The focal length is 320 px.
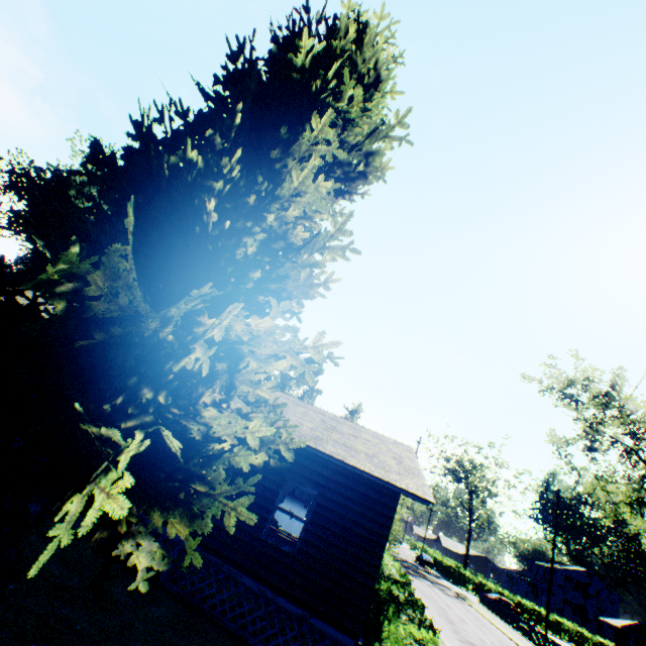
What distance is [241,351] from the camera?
723cm

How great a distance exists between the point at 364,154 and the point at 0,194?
94.1 ft

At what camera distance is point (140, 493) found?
313 inches

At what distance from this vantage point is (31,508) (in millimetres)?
6125

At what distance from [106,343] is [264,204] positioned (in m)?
4.66

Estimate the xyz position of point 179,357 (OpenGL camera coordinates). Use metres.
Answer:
(-2.34, -0.57, -5.25)

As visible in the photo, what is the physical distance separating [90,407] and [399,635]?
7245mm

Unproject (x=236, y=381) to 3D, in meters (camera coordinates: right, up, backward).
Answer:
(-1.83, -1.23, -6.84)

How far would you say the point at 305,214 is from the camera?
921cm

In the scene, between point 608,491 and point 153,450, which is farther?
point 608,491

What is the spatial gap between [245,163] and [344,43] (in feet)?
19.9

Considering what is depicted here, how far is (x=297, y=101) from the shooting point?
9.74m

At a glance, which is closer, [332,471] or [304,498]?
[332,471]

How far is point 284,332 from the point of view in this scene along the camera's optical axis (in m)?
6.83

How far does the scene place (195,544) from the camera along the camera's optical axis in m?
4.96

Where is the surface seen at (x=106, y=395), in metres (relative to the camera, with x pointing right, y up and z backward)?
(-3.74, -1.25, -5.57)

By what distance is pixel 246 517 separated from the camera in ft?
15.9

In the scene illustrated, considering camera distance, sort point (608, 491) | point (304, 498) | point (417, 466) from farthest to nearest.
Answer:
point (608, 491) > point (304, 498) > point (417, 466)

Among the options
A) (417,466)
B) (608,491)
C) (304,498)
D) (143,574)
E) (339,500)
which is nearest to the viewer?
(143,574)

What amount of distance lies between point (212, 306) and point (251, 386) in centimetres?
237

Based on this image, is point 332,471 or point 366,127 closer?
point 332,471

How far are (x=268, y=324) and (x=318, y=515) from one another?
5708 mm

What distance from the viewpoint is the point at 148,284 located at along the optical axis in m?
7.36
